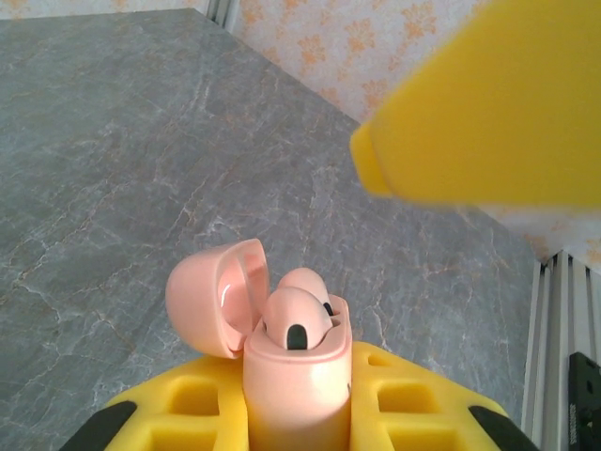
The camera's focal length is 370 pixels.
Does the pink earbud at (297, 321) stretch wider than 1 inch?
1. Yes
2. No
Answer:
2.
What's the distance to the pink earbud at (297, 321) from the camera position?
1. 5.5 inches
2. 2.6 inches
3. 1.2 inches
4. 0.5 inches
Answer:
2.
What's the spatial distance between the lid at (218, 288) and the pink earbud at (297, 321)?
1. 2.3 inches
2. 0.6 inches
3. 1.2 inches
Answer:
2.
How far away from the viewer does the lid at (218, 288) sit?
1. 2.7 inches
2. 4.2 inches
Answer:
1.
